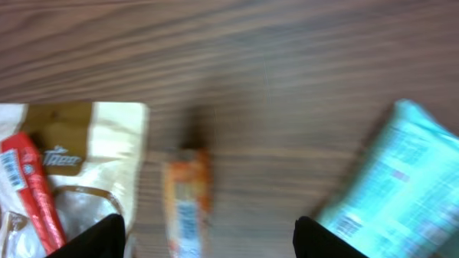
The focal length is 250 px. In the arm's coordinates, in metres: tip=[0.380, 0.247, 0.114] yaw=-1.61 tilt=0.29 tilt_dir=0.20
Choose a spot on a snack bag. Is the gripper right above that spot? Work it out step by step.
Snack bag: at (85, 134)
Spot straight below the gripper: (222, 157)
Offset right in the image ≈ -0.114 m
Offset up in the image ≈ 0.020 m
Image right, in the arm's axes = (cos(yaw), sin(yaw)) = (cos(-1.61), sin(-1.61)) = (-0.039, -0.999)
Image up, in the arm's axes = (-sin(yaw), cos(yaw)) = (0.999, -0.039)
Move = offset right · image right + offset up · image up = -0.114 · (-0.039, -0.999) + 0.020 · (0.999, -0.039) = (0.024, 0.113) m
Goal = tip + move = (0.380, 0.247) + (0.024, 0.113) = (0.404, 0.360) m
Length of the move = √(0.024² + 0.113²) = 0.116 m
Lined up (within 0.02 m)? 0.116 ≥ 0.02, so no
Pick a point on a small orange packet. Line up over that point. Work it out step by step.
Small orange packet: at (185, 165)
Spot straight below the gripper: (222, 157)
Offset right in the image ≈ -0.022 m
Offset up in the image ≈ 0.005 m, ignoring height (the point only appears below the landing spot because of the viewpoint)
Image right, in the arm's axes = (cos(yaw), sin(yaw)) = (cos(-1.61), sin(-1.61)) = (-0.039, -0.999)
Image up, in the arm's axes = (-sin(yaw), cos(yaw)) = (0.999, -0.039)
Move = offset right · image right + offset up · image up = -0.022 · (-0.039, -0.999) + 0.005 · (0.999, -0.039) = (0.006, 0.022) m
Goal = tip + move = (0.380, 0.247) + (0.006, 0.022) = (0.386, 0.269) m
Length of the move = √(0.006² + 0.022²) = 0.023 m
Lined up before the move (within 0.02 m)? 0.023 ≥ 0.02, so no
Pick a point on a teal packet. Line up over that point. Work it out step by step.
Teal packet: at (393, 218)
Spot straight below the gripper: (222, 157)
Offset right in the image ≈ 0.132 m
Offset up in the image ≈ -0.039 m
Image right, in the arm's axes = (cos(yaw), sin(yaw)) = (cos(-1.61), sin(-1.61)) = (-0.039, -0.999)
Image up, in the arm's axes = (-sin(yaw), cos(yaw)) = (0.999, -0.039)
Move = offset right · image right + offset up · image up = 0.132 · (-0.039, -0.999) + (-0.039) · (0.999, -0.039) = (-0.044, -0.130) m
Goal = tip + move = (0.380, 0.247) + (-0.044, -0.130) = (0.336, 0.117) m
Length of the move = √((-0.044)² + (-0.130)²) = 0.137 m
Lined up before the move (within 0.02 m)? 0.137 ≥ 0.02, so no
